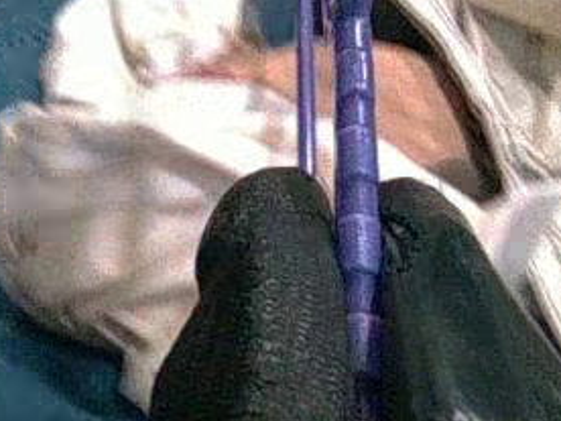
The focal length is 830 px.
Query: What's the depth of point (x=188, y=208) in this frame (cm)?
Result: Roughly 18.0 centimetres.
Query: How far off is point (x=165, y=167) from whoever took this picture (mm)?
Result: Point (x=165, y=167) sits about 180 millimetres away.
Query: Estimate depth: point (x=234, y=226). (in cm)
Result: Maybe 8.3 centimetres.
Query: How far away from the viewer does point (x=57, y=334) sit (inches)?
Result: The camera is 8.5 inches from point (x=57, y=334).
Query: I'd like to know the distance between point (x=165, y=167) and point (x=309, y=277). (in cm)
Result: Best guess: 11.2 centimetres.
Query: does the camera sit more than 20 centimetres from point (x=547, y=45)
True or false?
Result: true
